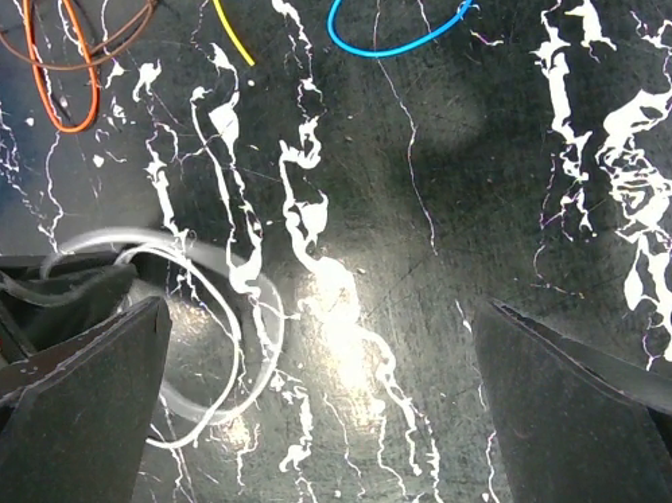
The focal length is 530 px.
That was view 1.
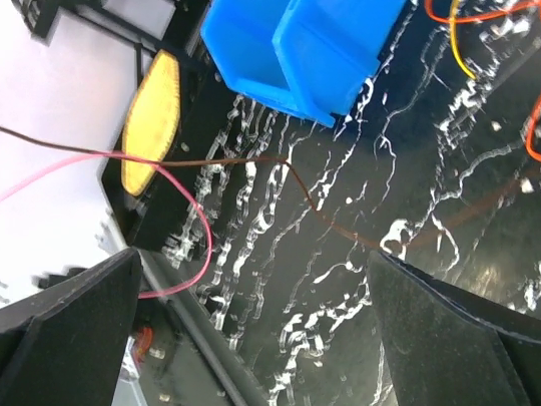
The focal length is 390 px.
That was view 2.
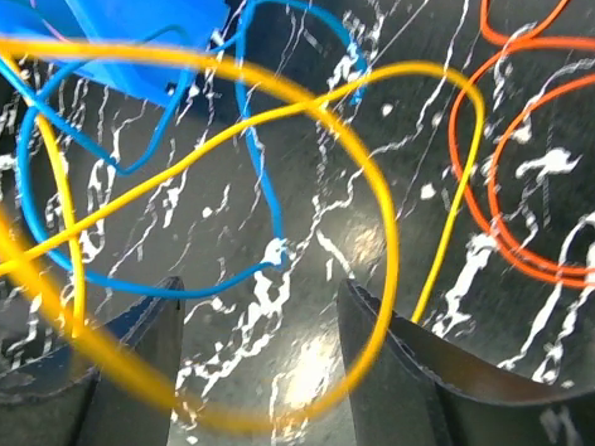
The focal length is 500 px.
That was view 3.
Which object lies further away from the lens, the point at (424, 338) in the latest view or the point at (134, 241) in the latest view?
Of the point at (424, 338) in the latest view and the point at (134, 241) in the latest view, the one farther from the camera is the point at (134, 241) in the latest view.
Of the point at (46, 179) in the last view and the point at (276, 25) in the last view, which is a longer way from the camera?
Given the point at (46, 179) in the last view and the point at (276, 25) in the last view, the farther one from the lens is the point at (46, 179) in the last view.
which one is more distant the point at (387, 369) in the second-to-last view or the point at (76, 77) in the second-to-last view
Comparing the point at (387, 369) in the second-to-last view with the point at (76, 77) in the second-to-last view, the object at greater depth is the point at (76, 77) in the second-to-last view.
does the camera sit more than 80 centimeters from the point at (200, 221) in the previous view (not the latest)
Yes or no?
no
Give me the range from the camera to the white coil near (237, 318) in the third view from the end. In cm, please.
The distance between the camera and the white coil near (237, 318) in the third view from the end comes out to 27.3 centimeters.
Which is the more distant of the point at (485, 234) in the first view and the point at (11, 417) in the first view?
Ranking the point at (485, 234) in the first view and the point at (11, 417) in the first view by depth, the farther comes out as the point at (485, 234) in the first view.
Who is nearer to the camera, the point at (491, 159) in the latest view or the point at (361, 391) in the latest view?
Looking at the point at (491, 159) in the latest view and the point at (361, 391) in the latest view, the camera sits closer to the point at (361, 391) in the latest view.
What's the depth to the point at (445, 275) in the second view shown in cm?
The point at (445, 275) in the second view shown appears at a camera distance of 27.2 centimeters.
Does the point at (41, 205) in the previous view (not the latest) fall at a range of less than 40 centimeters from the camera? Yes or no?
no
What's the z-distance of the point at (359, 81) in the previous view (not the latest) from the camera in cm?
The point at (359, 81) in the previous view (not the latest) is at a depth of 36.8 centimeters.
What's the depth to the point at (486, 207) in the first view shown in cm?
The z-distance from the camera to the point at (486, 207) in the first view shown is 22.3 centimeters.
